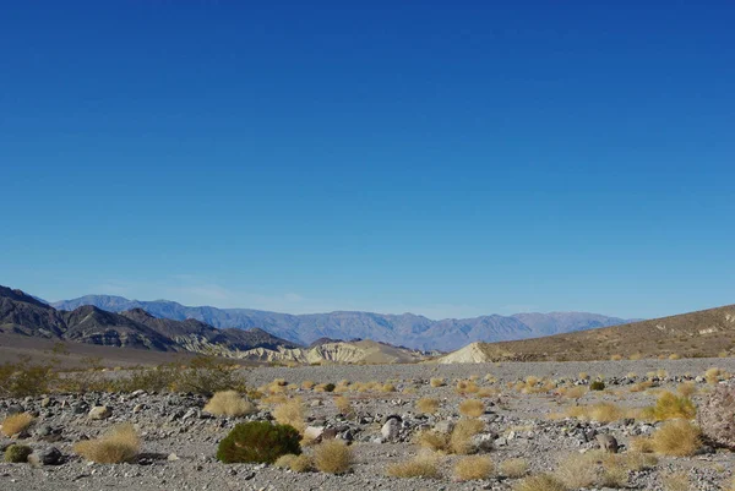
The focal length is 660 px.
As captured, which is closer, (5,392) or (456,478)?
(456,478)

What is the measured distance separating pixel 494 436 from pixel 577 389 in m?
12.2

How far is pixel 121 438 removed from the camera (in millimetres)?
14266

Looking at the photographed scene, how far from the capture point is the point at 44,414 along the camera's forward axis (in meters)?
22.0

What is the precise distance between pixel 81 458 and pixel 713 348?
49867 millimetres

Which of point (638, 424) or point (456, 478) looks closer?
point (456, 478)

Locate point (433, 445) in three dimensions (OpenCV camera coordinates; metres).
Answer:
(1.45, 4.41, 14.54)

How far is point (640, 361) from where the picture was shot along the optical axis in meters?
42.1

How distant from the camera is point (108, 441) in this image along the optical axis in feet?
45.7

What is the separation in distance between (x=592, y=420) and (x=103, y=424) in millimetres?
14532

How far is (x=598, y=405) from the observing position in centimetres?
1917

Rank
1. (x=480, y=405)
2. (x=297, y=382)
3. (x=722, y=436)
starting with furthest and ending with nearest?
(x=297, y=382), (x=480, y=405), (x=722, y=436)

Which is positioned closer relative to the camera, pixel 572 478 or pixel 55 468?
pixel 572 478

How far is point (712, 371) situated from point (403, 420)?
1965 cm

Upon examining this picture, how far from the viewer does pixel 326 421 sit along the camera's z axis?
19047mm

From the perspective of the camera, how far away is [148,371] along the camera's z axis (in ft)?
100

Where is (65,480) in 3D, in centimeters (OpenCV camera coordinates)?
(-564, 439, 1230)

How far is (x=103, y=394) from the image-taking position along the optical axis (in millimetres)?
27516

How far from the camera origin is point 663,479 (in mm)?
10766

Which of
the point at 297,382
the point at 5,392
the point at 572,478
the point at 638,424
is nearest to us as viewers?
the point at 572,478

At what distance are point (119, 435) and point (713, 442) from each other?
41.3ft

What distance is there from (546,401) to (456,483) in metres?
15.4

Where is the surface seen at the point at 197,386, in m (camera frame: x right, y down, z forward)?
(-7.17, 5.96, 27.86)
